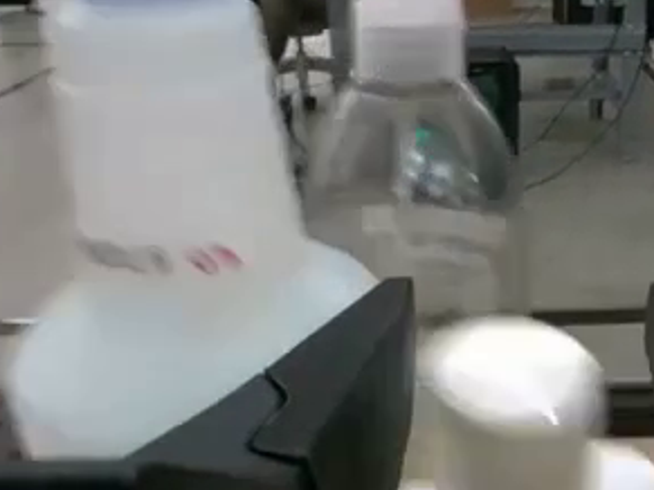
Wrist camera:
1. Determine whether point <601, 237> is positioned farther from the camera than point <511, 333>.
Yep
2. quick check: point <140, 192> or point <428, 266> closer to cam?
point <140, 192>
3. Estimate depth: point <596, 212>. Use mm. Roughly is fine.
2603
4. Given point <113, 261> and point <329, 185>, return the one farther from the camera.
point <329, 185>
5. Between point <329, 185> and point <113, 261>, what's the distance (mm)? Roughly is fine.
81
